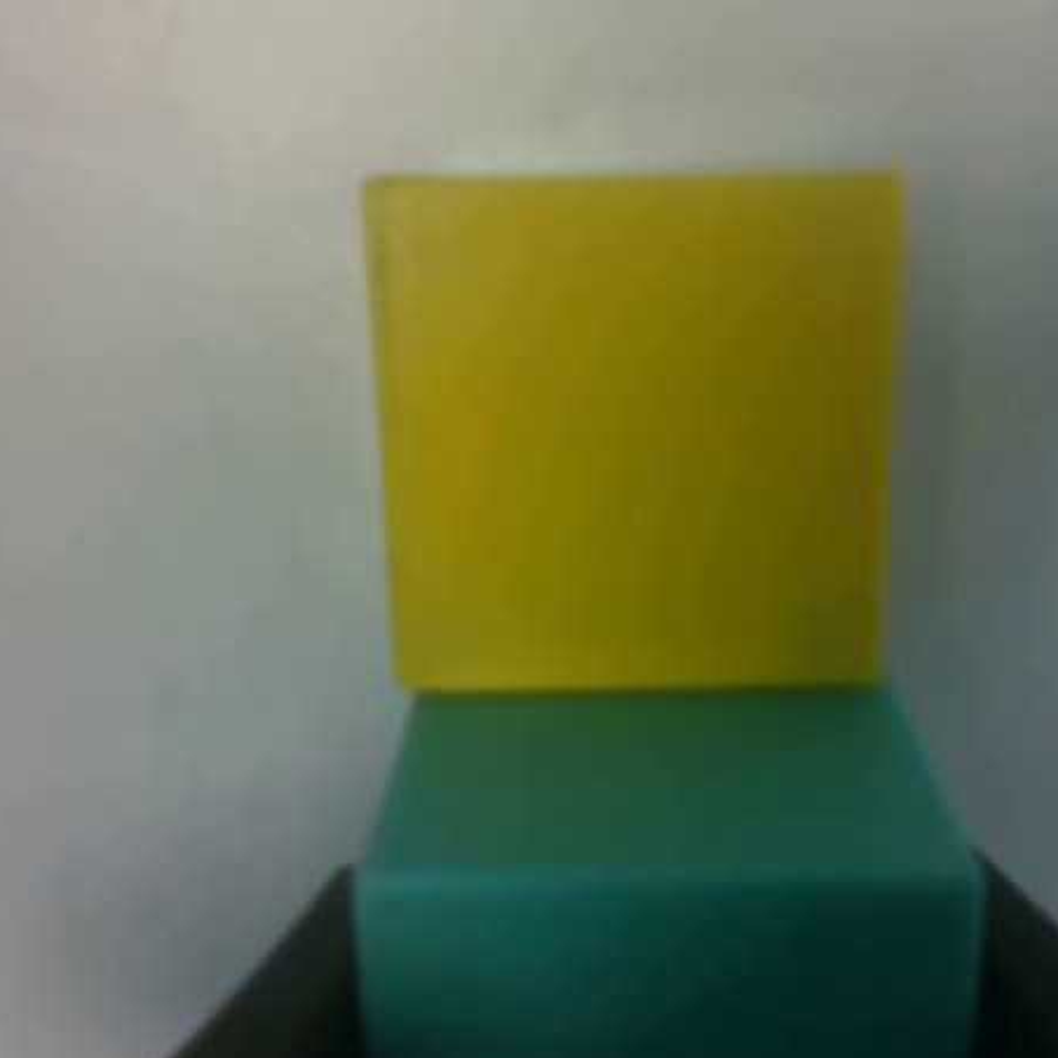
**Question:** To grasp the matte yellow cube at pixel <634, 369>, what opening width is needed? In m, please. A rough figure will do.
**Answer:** Roughly 0.04 metres

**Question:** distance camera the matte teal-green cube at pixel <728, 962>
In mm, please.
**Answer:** Roughly 104 millimetres

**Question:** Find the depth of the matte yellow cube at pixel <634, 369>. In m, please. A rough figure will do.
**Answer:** Roughly 0.11 metres

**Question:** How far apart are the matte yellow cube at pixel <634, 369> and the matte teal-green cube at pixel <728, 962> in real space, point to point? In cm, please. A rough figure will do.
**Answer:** Roughly 4 centimetres

